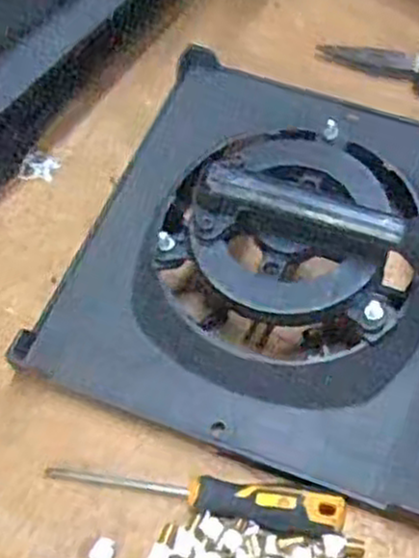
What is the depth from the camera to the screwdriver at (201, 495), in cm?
48.5
